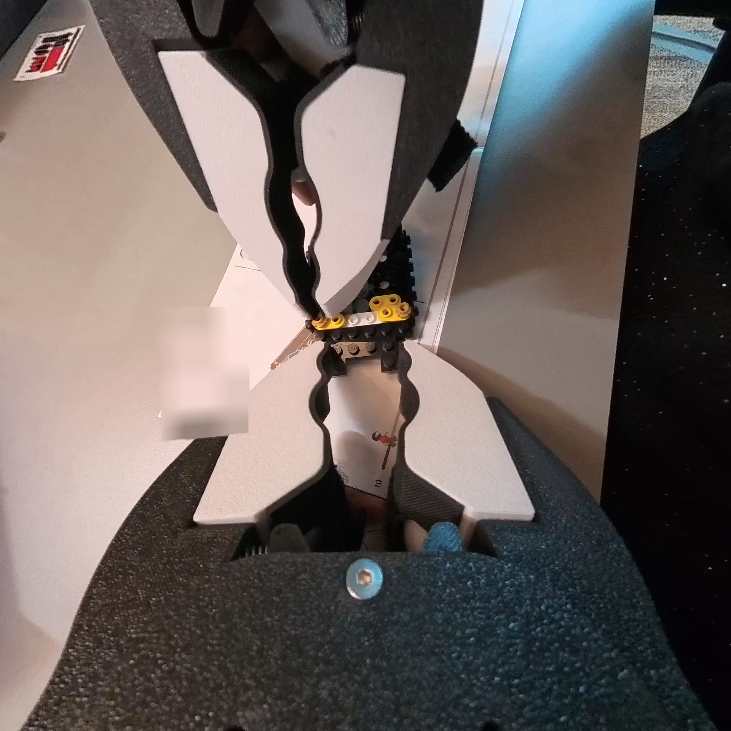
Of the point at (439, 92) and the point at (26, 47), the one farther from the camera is the point at (26, 47).
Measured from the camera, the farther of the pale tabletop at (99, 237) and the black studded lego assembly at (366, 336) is the pale tabletop.
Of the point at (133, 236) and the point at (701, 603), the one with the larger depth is the point at (133, 236).
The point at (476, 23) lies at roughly 6.1 cm from the camera.
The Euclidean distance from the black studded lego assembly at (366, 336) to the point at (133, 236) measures 17.7 cm.
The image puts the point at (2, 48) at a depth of 29.9 cm.
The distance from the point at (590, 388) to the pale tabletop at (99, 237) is 30.1 cm.
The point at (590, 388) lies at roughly 13.0 cm from the camera.
